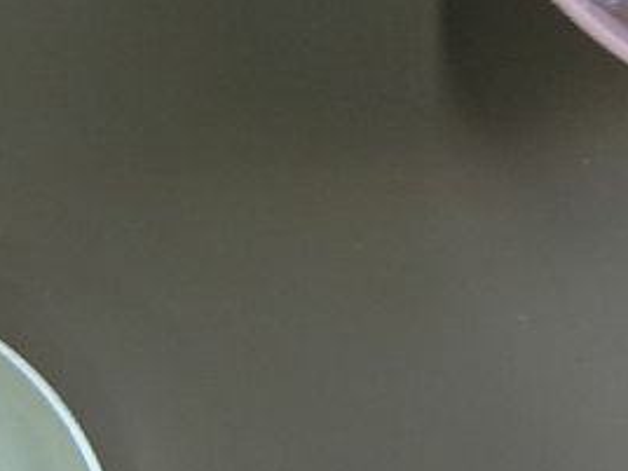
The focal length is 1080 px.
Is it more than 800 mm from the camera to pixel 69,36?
No.
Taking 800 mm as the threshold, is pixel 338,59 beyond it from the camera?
No.
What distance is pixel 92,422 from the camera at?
390 mm.
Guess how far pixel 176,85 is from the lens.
375 mm.
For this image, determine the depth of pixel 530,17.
349 mm.
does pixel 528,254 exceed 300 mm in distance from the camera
Yes.
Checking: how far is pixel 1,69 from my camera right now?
387 mm.
